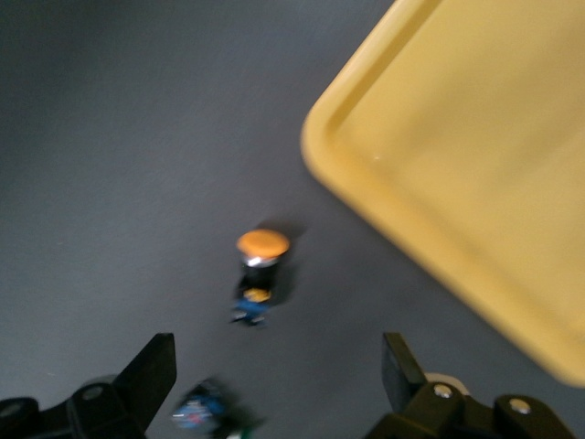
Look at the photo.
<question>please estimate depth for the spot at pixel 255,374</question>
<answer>357 mm</answer>
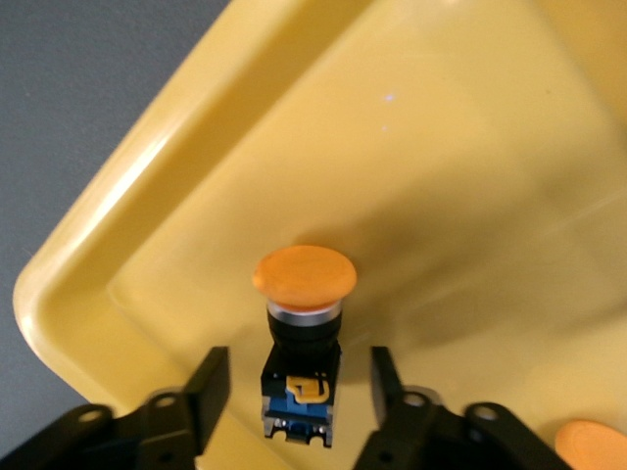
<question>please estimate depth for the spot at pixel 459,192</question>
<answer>140 mm</answer>
